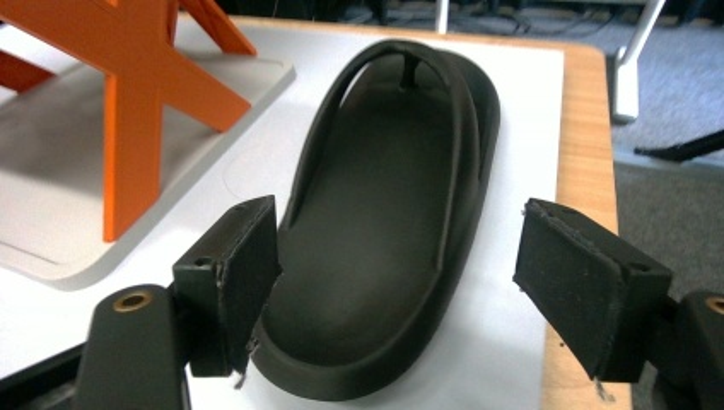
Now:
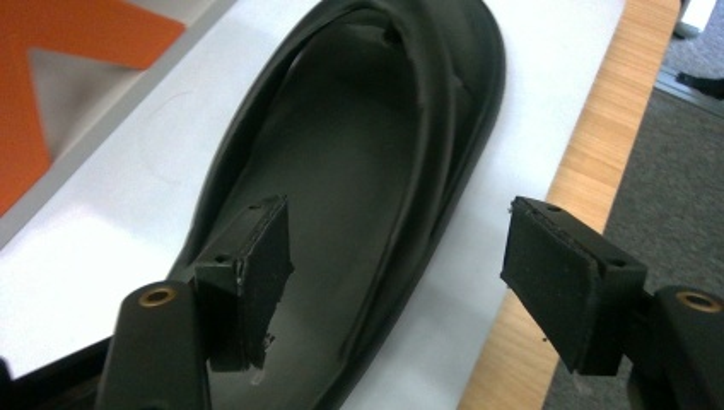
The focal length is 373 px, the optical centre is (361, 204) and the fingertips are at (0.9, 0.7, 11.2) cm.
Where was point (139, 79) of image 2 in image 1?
[221, 138]
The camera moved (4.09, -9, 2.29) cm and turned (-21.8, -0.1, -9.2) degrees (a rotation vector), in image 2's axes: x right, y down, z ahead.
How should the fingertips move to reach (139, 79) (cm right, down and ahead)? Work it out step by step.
Same point in image 1: (221, 138)
Lens distortion: small
Without the rotation = (221, 138) rotated by (21.8, 0.1, 9.2) degrees = (225, -54)
Parallax in y = -54 - 79 = -133 px
Pixels from centre = -54 - 204 = -258 px
Depth = (focal length · move down - pixels from centre · move ahead) / parallax = (373 · (-9) - (-258) · 2.29) / (-133) = (-3357 - (-590.82)) / (-133) = -2766.18 / (-133) = 20.8 cm
Right of the camera ≈ -12.5 cm
Down from the camera ≈ -7.1 cm
Offset = (right, down, depth) - fingertips = (-12.5, -7.1, 20.8) - (0.9, 0.7, 11.2) = (-13.4, -7.8, 9.6) cm
Is that point where the fingertips would close? no
